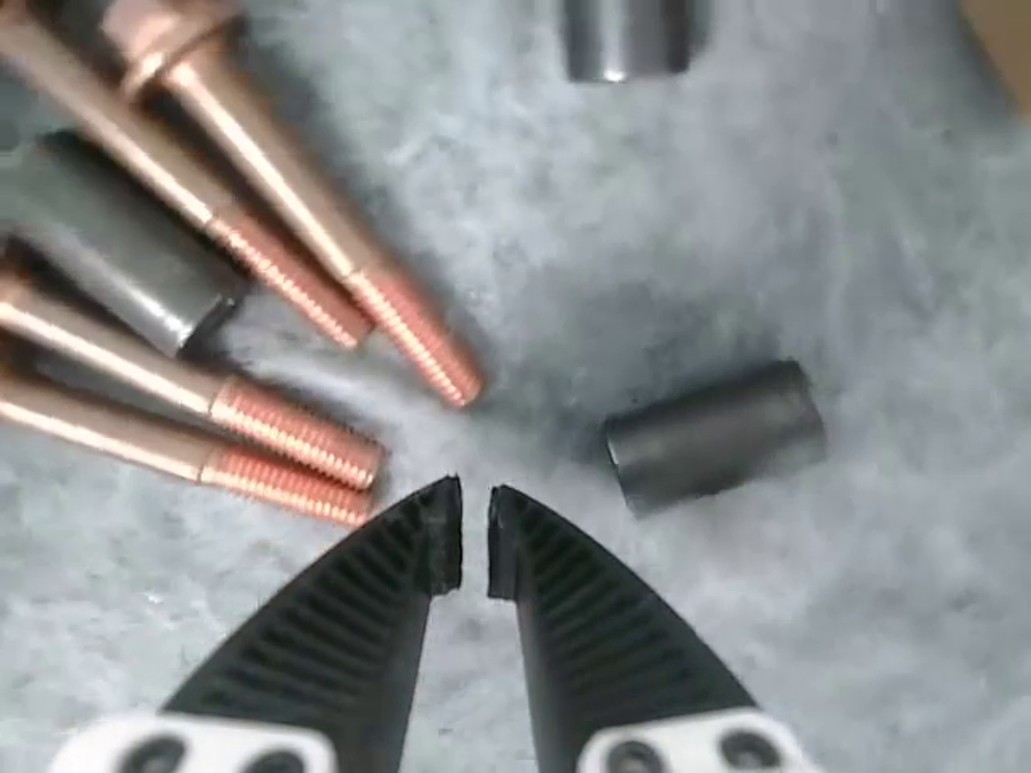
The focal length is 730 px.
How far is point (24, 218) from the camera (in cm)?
10.9
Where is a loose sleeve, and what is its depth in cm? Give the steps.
Pixel: (712, 432)
Edge pixels: (614, 466), (813, 404)
Span in the image = sqrt((813 - 614)^2 + (466 - 404)^2) = 208 px
Real span ≈ 3.5 cm
Depth = focal length * real span / span in the image = 730 * 3.5 / 208 = 12.3 cm
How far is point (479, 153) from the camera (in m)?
0.118
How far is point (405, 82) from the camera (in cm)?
11.5
